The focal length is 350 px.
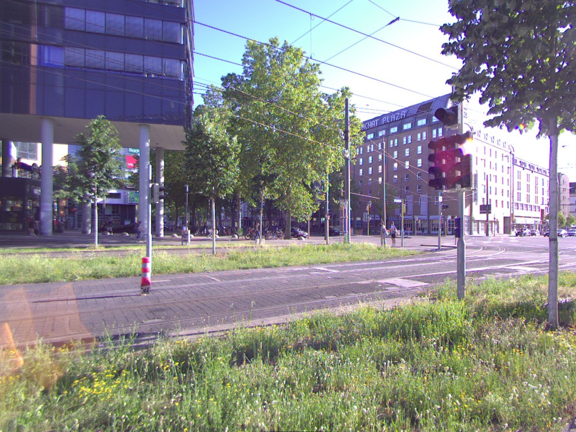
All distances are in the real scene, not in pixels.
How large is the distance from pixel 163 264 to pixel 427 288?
833cm

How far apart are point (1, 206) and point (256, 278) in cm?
3110

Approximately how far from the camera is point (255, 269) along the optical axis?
1242 centimetres

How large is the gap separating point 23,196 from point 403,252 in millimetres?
31448

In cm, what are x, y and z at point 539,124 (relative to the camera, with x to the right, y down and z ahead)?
(361, -126, 495)

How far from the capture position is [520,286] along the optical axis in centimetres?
857

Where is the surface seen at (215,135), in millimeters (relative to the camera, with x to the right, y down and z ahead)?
(-3192, -3406, 15748)

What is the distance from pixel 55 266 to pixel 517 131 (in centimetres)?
1230

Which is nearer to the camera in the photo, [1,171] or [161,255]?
[161,255]

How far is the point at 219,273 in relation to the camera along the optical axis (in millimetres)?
11409

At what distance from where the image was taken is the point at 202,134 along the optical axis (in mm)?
16318

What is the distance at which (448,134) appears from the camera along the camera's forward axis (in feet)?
23.9

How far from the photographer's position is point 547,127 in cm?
475

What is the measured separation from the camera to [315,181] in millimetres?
41446

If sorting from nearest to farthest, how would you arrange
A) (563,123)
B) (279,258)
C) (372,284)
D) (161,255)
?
(563,123) → (372,284) → (161,255) → (279,258)

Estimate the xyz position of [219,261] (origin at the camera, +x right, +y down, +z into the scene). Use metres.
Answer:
(-2.64, 1.69, 13.76)

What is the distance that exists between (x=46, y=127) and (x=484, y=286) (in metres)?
34.0

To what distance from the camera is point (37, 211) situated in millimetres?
33932

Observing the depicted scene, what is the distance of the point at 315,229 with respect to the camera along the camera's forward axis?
210 feet

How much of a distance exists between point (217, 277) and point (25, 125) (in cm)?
3351

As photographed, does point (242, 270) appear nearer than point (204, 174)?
Yes

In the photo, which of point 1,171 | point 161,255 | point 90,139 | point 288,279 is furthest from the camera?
point 1,171

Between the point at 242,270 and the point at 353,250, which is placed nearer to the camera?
the point at 242,270
